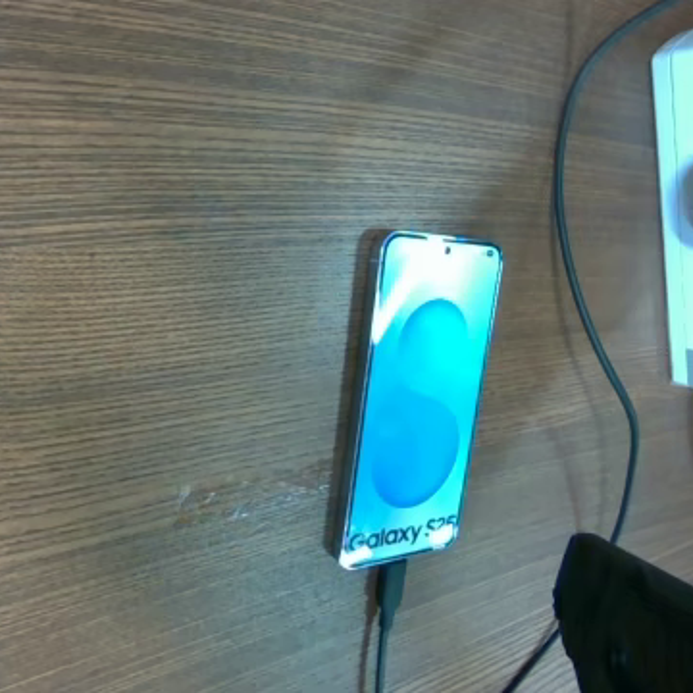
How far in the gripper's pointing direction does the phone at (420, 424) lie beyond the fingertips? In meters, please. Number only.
0.161
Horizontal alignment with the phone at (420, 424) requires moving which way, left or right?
right
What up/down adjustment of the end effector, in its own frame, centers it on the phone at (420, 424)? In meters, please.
down: 0.078
